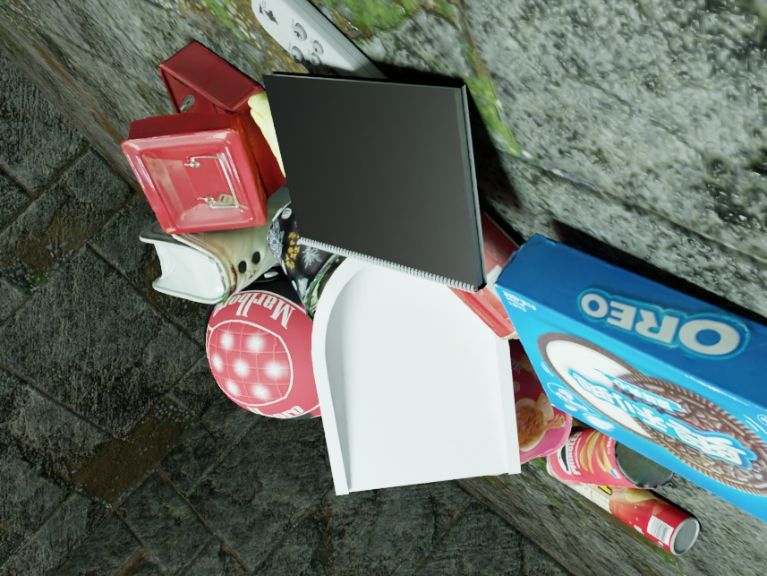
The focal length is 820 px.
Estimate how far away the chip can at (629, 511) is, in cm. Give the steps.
Opposite edges: (564, 481), (682, 554)
True size across the view ≈ 17.9 cm
Size in pixels = √((682 − 564)² + (554 − 481)²) = 139 px
Depth = focal length × true size ÷ size in pixels = 820 × 17.9 ÷ 139 = 105.6 cm
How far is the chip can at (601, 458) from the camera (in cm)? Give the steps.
Opposite edges: (546, 464), (672, 472)
True size across the view ≈ 13.6 cm
Size in pixels = √((672 − 546)² + (472 − 464)²) = 126 px
Depth = focal length × true size ÷ size in pixels = 820 × 13.6 ÷ 126 = 88.5 cm
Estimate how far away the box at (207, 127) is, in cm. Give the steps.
Opposite edges: (196, 40), (196, 232)
True size across the view ≈ 21.3 cm
Size in pixels = 232 − 40 = 192 px
Depth = focal length × true size ÷ size in pixels = 820 × 21.3 ÷ 192 = 91.0 cm
